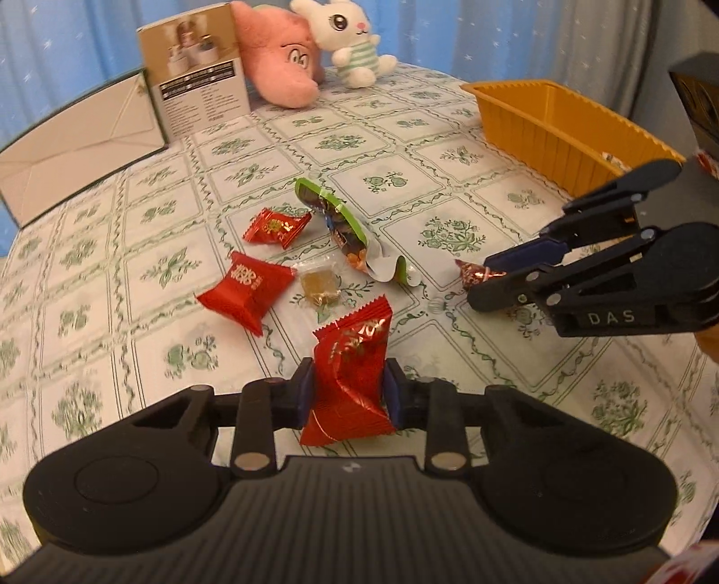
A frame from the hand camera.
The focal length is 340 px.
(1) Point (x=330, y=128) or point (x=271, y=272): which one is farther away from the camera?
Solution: point (x=330, y=128)
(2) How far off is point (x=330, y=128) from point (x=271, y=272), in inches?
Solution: 9.4 inches
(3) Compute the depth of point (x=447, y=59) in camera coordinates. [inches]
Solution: 28.6 inches
